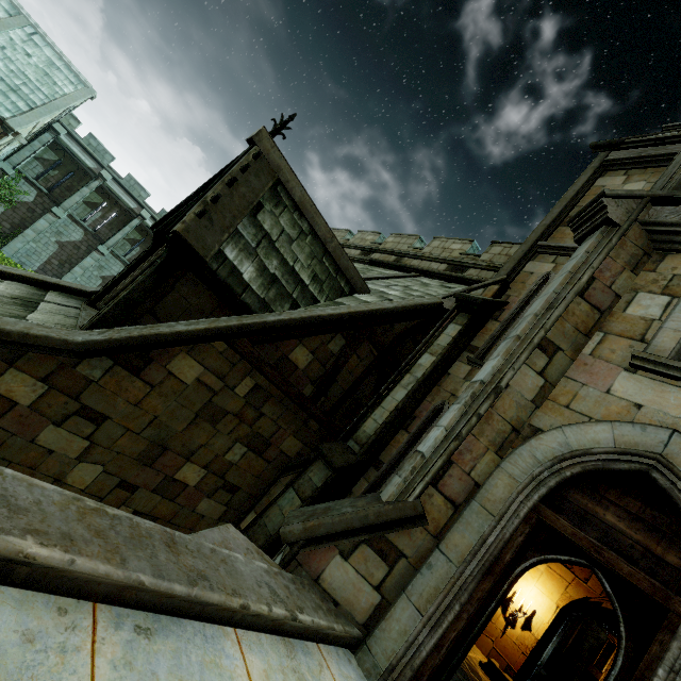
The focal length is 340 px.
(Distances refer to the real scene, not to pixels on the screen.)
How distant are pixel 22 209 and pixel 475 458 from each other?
3459 cm

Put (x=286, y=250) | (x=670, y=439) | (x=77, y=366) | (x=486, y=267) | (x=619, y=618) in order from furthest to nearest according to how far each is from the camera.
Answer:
(x=486, y=267) → (x=286, y=250) → (x=77, y=366) → (x=670, y=439) → (x=619, y=618)

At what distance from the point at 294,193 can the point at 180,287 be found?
12.0 ft

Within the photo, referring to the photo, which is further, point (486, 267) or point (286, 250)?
point (486, 267)

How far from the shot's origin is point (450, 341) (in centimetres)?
812

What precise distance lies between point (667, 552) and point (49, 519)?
5325 millimetres

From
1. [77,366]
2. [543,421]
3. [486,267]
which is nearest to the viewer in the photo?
[543,421]

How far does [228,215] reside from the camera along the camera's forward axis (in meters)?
6.88

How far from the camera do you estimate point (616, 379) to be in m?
4.55

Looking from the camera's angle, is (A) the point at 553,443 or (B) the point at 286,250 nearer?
(A) the point at 553,443

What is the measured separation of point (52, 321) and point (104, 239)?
27.9m

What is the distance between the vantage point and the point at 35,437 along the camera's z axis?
17.9 ft

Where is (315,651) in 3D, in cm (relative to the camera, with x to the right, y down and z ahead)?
(-26, 327, 358)

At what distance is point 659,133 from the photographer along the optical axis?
10.7m

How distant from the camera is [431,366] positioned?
795 cm

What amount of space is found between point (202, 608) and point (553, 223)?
11048 millimetres

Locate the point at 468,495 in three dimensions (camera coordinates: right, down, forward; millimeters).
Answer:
(1709, 2064, 4539)

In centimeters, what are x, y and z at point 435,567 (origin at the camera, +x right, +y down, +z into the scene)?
(117, 280, 420)

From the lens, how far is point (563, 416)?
459 cm

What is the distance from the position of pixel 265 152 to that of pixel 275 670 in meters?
8.64

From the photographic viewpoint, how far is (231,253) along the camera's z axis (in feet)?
22.9

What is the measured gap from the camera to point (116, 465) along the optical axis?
6.29 m

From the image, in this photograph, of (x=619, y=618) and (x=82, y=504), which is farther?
(x=619, y=618)
